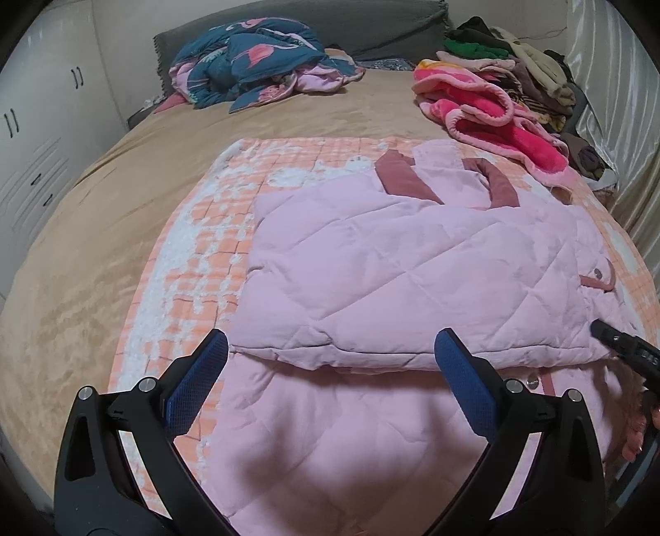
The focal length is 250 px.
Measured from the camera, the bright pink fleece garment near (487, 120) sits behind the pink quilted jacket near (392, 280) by 10.7 inches.
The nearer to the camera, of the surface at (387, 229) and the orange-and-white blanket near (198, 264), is the surface at (387, 229).
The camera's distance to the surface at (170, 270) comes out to 11.7 inches.
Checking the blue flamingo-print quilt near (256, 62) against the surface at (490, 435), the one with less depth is the surface at (490, 435).
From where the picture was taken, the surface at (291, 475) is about 5.2 inches away.
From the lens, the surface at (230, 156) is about 18.5 inches away.
